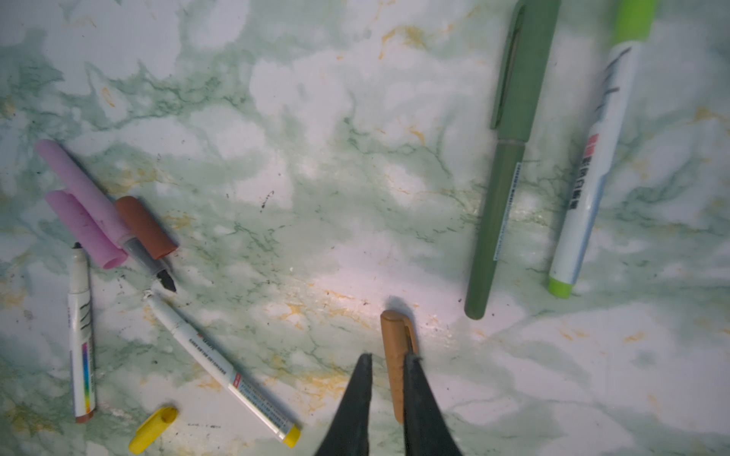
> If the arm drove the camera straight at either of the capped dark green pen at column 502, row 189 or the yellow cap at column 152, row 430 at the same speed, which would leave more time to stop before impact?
the yellow cap
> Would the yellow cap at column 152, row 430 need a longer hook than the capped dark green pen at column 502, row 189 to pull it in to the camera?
yes
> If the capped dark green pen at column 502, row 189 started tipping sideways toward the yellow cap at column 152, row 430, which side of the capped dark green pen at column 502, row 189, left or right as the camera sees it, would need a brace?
left
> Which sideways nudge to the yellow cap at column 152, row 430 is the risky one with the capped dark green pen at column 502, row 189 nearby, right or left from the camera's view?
right
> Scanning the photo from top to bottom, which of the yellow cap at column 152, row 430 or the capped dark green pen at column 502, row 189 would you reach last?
the yellow cap
